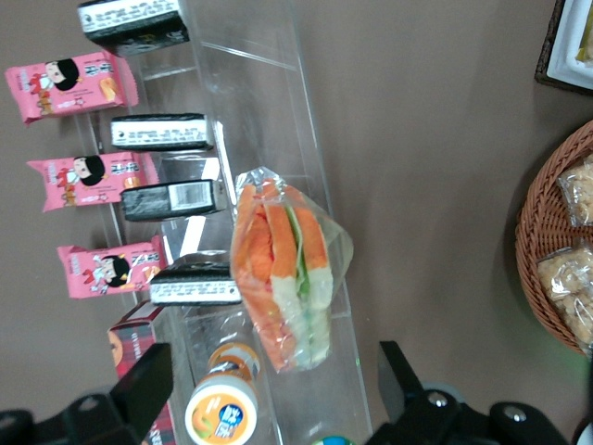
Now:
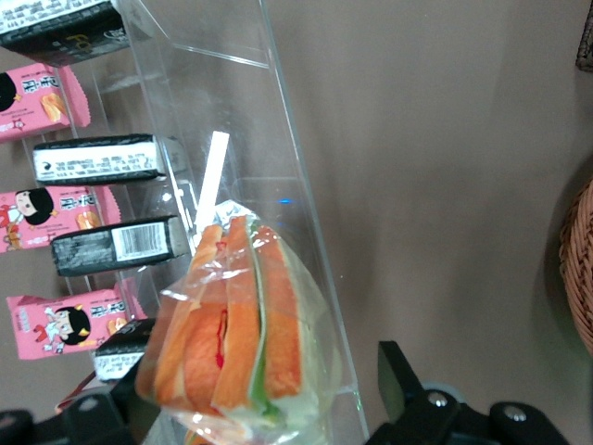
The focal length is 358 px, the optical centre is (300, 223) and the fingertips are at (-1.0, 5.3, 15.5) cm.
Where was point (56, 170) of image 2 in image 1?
[128, 137]
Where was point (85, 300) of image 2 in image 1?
[127, 250]
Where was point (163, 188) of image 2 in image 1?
[195, 160]
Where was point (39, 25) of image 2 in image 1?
[122, 26]
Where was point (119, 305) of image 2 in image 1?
[155, 256]
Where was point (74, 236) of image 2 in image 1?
[139, 189]
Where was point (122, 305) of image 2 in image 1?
[157, 256]
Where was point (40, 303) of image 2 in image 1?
[89, 251]
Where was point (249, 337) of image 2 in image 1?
[289, 245]
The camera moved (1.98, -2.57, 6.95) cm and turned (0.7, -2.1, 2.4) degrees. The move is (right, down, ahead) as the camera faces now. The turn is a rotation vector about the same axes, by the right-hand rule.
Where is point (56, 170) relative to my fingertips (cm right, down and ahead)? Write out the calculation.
Match in image 1: (128, 137)
Lens distortion: small
Corrected for the turn = (128, 137) rotated by (-0.7, 2.1, -2.4) degrees = (141, 150)
Parallax in x = 141 - 56 = 85 px
Pixels from centre = 141 - 300 = -159 px
Depth = (focal length * move right - pixels from centre * move ahead) / parallax = (358 * 1.98 - (-159) * 6.95) / 85 = (708.84 - (-1105.05)) / 85 = 1813.89 / 85 = 21.3 cm
Right of the camera ~ -14.7 cm
Down from the camera ~ -3.2 cm
From the fingertips = (right, down, depth) - fingertips = (-14.7, -3.2, 21.3) - (-1.0, 5.3, 15.5) = (-13.7, -8.5, 5.8) cm
Between the fingers? no
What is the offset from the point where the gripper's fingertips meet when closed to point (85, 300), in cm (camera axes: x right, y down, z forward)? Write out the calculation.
Match in image 1: (127, 250)
Lens distortion: small
Corrected for the turn = (127, 250) rotated by (-0.7, 2.1, -2.4) degrees = (144, 261)
Parallax in x = 144 - 85 = 59 px
Pixels from centre = 144 - 300 = -156 px
Depth = (focal length * move right - pixels from centre * move ahead) / parallax = (358 * 1.98 - (-156) * 6.95) / 59 = (708.84 - (-1084.2)) / 59 = 1793.04 / 59 = 30.4 cm
Right of the camera ~ -18.5 cm
Down from the camera ~ 6.7 cm
From the fingertips = (right, down, depth) - fingertips = (-18.5, 6.7, 30.4) - (-1.0, 5.3, 15.5) = (-17.5, 1.4, 14.9) cm
Between the fingers? no
